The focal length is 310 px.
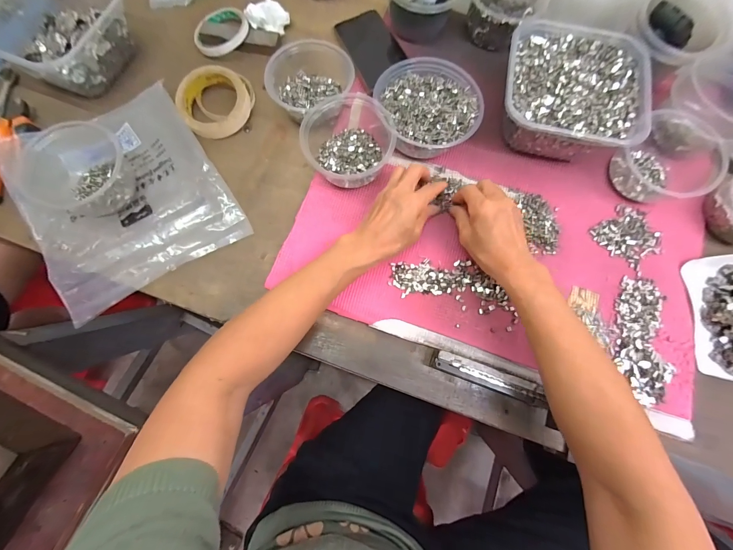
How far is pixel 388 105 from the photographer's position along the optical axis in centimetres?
39.5

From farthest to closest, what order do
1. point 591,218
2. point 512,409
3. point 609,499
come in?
point 591,218
point 512,409
point 609,499

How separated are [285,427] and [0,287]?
745 mm

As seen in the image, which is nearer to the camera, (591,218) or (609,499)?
(609,499)

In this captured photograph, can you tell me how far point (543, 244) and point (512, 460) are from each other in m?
0.681

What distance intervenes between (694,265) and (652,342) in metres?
0.131

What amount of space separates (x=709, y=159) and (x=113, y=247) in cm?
79.0

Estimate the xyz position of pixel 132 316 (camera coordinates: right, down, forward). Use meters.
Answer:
(-0.531, 0.095, 0.706)

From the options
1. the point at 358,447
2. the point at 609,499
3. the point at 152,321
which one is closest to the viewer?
the point at 609,499

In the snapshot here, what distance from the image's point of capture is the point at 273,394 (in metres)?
0.849

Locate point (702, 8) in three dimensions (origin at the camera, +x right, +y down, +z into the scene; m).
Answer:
(0.440, -0.349, 0.407)

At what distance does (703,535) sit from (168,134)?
0.669 metres

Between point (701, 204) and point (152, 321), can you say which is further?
point (152, 321)

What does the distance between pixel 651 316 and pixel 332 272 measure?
394 millimetres

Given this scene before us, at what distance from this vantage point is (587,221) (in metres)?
0.420

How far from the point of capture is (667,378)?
0.365 meters

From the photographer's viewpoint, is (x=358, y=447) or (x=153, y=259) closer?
(x=153, y=259)

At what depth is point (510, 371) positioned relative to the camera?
0.370 m

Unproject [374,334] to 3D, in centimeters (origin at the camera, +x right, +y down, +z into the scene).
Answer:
(1.0, 7.5, 38.9)

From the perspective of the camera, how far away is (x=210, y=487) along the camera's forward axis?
222 mm

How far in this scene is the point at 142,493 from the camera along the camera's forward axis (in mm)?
203

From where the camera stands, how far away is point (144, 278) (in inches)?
15.43

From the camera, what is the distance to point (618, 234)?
16.10 inches
